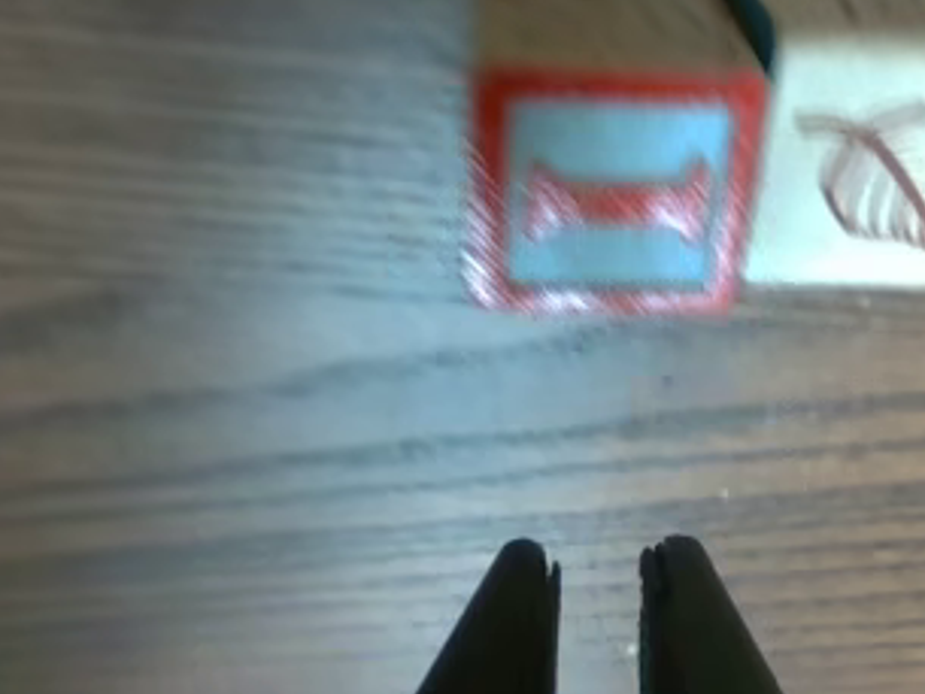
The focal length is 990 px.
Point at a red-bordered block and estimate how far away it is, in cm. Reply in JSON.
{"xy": [614, 156], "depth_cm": 9.9}
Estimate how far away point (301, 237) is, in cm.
13.7
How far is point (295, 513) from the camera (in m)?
0.17
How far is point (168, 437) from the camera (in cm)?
15.6
